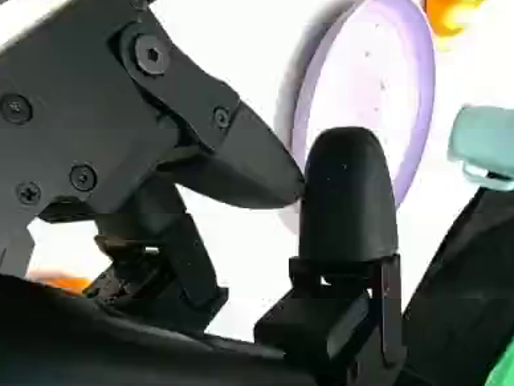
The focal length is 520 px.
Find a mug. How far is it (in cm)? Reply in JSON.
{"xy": [498, 149], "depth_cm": 56.9}
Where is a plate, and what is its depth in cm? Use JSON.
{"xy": [366, 85], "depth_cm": 41.0}
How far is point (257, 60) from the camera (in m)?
0.301
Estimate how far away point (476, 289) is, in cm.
96.5
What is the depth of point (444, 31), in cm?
46.7
